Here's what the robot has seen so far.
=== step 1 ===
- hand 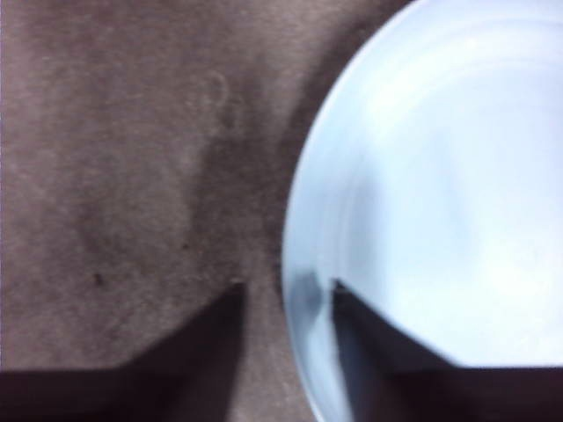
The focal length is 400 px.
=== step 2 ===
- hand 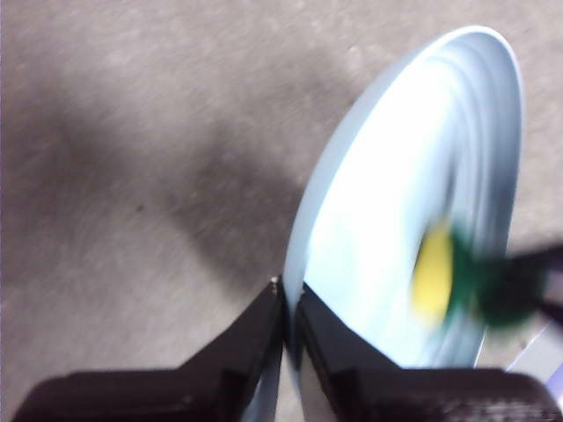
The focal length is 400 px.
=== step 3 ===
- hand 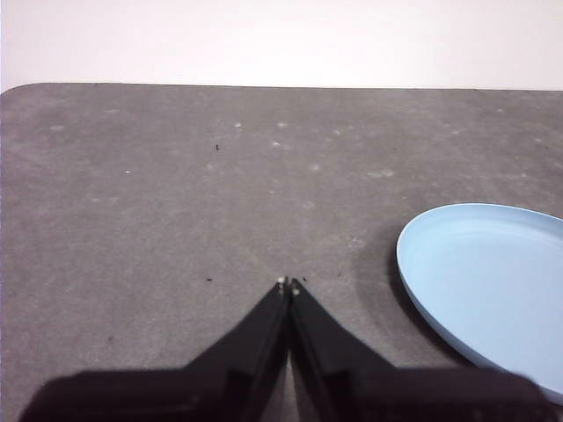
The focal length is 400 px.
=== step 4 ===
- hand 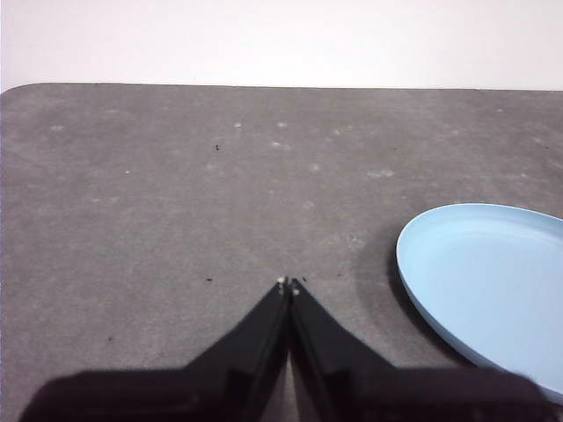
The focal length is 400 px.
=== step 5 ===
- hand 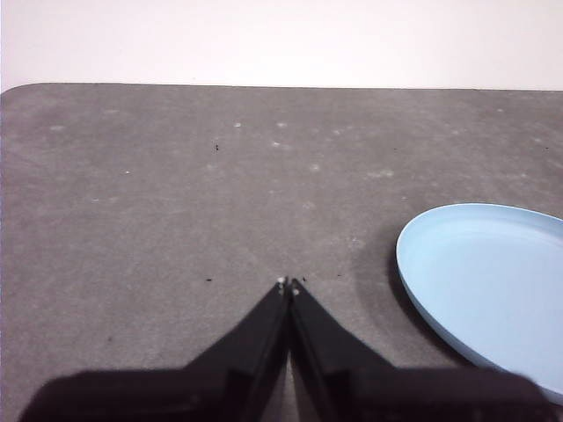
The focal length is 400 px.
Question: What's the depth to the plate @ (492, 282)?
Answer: approx. 31.2 centimetres

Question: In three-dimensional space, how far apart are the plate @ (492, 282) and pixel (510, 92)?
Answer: approx. 63.8 centimetres

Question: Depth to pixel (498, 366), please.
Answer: approx. 22.1 centimetres

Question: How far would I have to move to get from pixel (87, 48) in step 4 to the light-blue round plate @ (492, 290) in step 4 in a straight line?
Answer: approx. 69.8 centimetres

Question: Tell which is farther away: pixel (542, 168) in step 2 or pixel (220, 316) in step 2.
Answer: pixel (542, 168) in step 2

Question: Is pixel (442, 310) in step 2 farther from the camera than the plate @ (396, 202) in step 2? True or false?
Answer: true

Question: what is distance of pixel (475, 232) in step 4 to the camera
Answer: approx. 36.0 centimetres

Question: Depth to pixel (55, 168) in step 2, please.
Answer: approx. 24.2 centimetres

